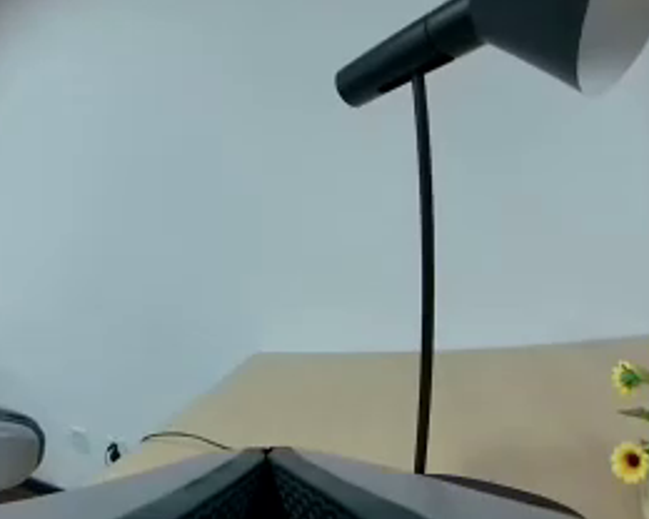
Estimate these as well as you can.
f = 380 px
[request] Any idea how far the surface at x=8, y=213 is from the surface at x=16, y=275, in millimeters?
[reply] I'd say 233 mm.
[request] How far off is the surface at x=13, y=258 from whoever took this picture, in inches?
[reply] 42.7 in, roughly.
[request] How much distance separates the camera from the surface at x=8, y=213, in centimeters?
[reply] Around 107.0 cm.
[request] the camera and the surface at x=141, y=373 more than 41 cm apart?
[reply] yes
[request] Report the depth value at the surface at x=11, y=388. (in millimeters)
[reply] Roughly 1167 mm.
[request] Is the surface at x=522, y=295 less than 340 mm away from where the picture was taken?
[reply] no
